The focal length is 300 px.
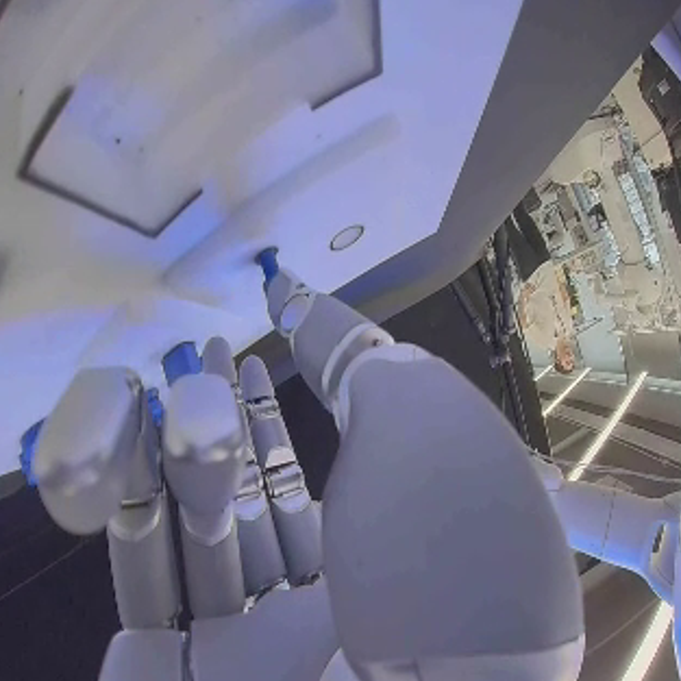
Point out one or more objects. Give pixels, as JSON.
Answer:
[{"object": "board", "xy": [159, 18]}]

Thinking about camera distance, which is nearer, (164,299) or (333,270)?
(164,299)

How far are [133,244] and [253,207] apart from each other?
0.04m

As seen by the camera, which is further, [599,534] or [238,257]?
[599,534]

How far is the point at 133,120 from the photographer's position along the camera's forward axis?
0.04 m

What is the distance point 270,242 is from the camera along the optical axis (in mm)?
138

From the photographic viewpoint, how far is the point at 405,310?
66.5 centimetres

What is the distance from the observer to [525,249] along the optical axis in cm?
209.7

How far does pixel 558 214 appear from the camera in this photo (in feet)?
8.66

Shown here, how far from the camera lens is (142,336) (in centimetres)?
13.8

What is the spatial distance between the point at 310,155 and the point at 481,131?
0.337 ft

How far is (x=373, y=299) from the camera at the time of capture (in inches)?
15.43

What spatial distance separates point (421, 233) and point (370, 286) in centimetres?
8.9

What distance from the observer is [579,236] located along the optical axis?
2.59 metres

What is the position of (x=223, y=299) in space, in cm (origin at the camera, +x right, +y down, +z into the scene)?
(-6.5, -2.0, 15.9)

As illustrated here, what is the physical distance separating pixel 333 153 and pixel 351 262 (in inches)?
4.59

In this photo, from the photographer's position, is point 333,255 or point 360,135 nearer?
point 360,135

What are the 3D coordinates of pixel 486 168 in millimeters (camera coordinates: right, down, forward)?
(102, -102, 187)
